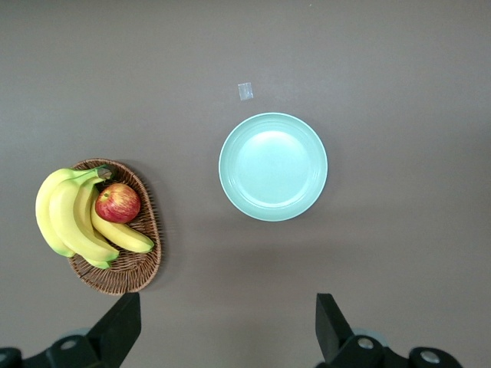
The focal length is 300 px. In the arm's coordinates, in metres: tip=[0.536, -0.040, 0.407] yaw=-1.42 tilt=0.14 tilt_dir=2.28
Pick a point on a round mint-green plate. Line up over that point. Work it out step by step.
Round mint-green plate: at (273, 157)
Spot straight below the gripper: (267, 185)
Offset right in the picture ≈ 0.011 m
Offset up in the picture ≈ 0.052 m
Picture right, in the arm's axes = (cos(yaw), sin(yaw)) = (cos(-1.42), sin(-1.42)) = (0.150, -0.989)
Picture up, in the arm's axes = (-sin(yaw), cos(yaw)) = (0.989, 0.150)
Move = offset right × picture right + offset up × picture up = 0.011 × (0.150, -0.989) + 0.052 × (0.989, 0.150) = (0.053, -0.003) m
New position = tip + move = (0.536, -0.040) + (0.053, -0.003) = (0.589, -0.043) m
Length of the move = √(0.053² + (-0.003)²) = 0.053 m
Lined up before moving (within 0.02 m)? 0.053 ≥ 0.02, so no
